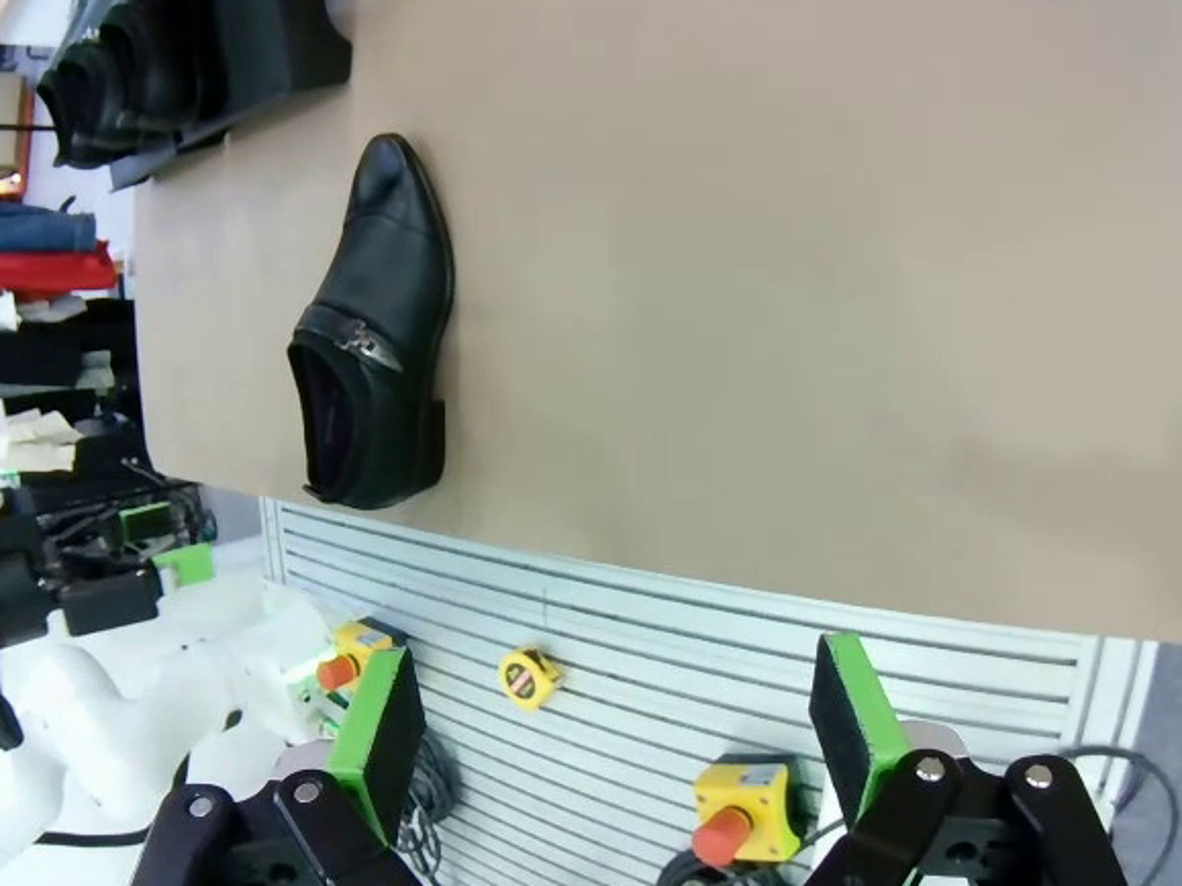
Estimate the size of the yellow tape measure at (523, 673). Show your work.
Actual span: about 5.8 cm
Endpoints: (506, 656), (547, 697)
Span in pixels = sqrt((547 - 506)^2 + (697 - 656)^2) = 58 px
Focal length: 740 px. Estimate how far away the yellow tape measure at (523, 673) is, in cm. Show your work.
Depth = focal length * actual span / span in pixels = 740 * 5.8 / 58 = 74.0 cm
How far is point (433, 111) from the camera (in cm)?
50.8
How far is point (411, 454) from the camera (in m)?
0.52
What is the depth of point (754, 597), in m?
0.58
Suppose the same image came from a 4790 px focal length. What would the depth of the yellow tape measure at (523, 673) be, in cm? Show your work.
Depth = focal length * actual span / span in pixels = 4790 * 5.8 / 58 = 479.0 cm
